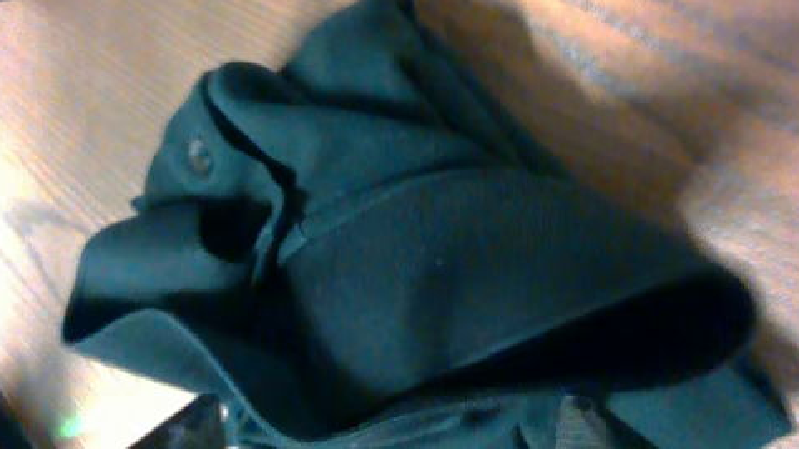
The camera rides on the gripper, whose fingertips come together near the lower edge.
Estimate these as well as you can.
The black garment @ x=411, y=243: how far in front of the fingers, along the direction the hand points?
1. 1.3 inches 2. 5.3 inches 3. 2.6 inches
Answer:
3
